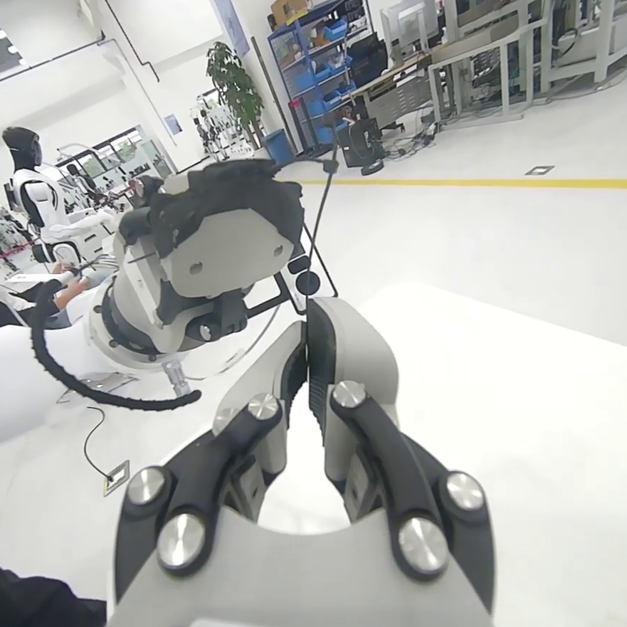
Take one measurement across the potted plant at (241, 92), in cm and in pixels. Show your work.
True size ~ 53.6 cm
Edges: (221, 103), (254, 86)
Size in the image = sqrt((254 - 221)**2 + (103 - 86)**2) = 37 px
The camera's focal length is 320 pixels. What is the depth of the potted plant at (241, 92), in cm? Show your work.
Distance from the camera = focal length * true size / size in the image = 320 * 53.6 / 37 = 463.6 cm
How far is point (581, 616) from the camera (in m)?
0.214
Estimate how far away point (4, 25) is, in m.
4.217
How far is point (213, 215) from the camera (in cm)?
10.4
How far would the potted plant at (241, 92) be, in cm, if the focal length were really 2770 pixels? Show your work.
Distance from the camera = focal length * true size / size in the image = 2770 * 53.6 / 37 = 4012.8 cm
